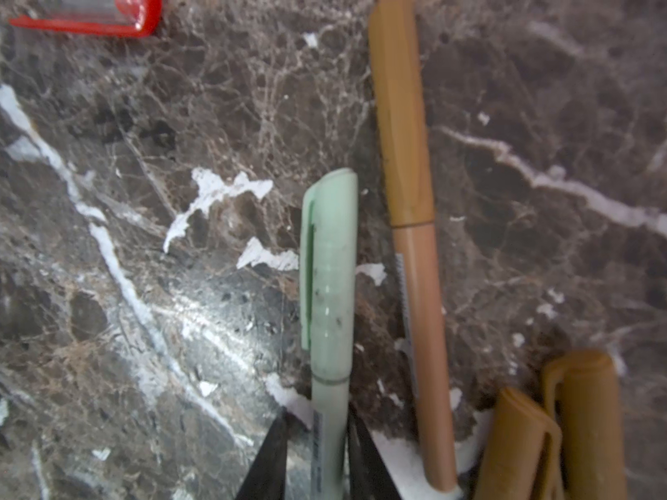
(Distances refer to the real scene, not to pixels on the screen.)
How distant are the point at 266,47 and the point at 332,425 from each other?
111 mm

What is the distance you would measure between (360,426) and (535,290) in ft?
0.220

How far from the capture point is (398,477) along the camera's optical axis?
9.9cm

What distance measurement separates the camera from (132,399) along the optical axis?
100 mm

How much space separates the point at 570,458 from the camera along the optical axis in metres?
0.090

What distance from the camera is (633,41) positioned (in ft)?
0.283

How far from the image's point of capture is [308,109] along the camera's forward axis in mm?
89

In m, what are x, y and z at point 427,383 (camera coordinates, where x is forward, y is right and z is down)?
(0.085, 0.027, 0.037)

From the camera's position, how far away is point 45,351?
10.0cm

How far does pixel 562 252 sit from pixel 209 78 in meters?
0.123

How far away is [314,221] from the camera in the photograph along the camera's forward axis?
0.078 meters

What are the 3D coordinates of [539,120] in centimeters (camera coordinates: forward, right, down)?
(8.9, 6.1, -3.6)

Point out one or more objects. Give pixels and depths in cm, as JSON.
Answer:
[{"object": "capped sage-green pen", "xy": [329, 302], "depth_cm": 8.0}]

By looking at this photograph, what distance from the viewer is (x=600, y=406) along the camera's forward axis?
0.084 meters

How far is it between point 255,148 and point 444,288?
2.94 inches
